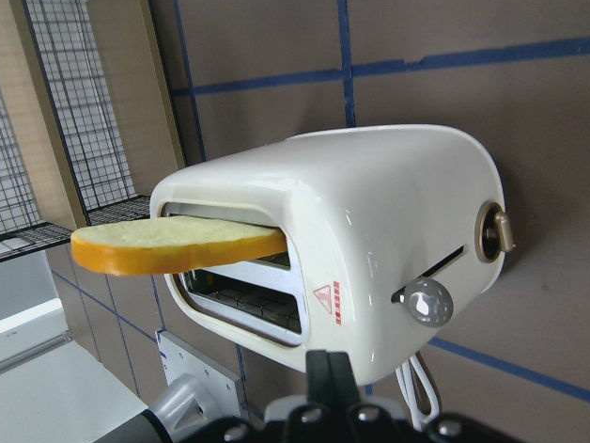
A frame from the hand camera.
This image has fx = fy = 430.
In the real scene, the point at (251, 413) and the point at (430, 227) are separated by 56.4 cm, point to point.
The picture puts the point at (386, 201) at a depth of 22.3 cm.
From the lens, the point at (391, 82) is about 34.1 cm away.
